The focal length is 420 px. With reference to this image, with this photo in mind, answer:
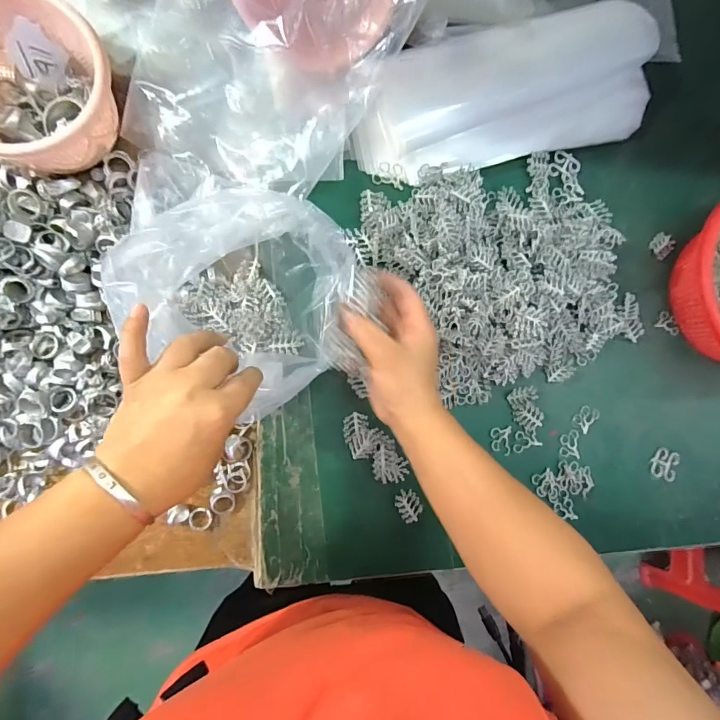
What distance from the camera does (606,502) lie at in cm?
49.7

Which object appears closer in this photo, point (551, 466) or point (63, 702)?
point (551, 466)

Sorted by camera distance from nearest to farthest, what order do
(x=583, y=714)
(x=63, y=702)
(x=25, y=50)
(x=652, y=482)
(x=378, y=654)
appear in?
(x=583, y=714) < (x=378, y=654) < (x=25, y=50) < (x=652, y=482) < (x=63, y=702)

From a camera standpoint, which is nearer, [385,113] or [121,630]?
[385,113]

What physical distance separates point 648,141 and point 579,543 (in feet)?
1.779

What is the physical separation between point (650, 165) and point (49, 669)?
64.62 inches

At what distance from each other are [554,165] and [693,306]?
0.231 metres

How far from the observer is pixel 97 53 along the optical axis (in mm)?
400

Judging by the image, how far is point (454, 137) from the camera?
47.3 cm

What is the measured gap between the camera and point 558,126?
1.638 feet

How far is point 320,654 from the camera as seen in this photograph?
0.870 feet

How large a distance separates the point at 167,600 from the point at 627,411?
4.178 feet

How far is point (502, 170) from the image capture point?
0.500 m

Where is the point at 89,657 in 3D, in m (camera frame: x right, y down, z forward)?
(-0.694, 0.774, 1.115)

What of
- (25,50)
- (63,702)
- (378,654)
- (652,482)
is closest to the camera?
(378,654)

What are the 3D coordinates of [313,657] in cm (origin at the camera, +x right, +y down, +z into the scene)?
(-2.8, 19.0, 26.2)

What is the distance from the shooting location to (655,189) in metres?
0.539

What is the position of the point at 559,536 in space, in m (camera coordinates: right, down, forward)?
(0.144, 0.127, 0.287)

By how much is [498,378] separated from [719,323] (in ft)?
0.769

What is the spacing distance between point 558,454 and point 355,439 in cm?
24.1

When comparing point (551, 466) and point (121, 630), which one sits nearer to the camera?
point (551, 466)

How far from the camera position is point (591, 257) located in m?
0.469

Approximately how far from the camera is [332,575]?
44.1 cm
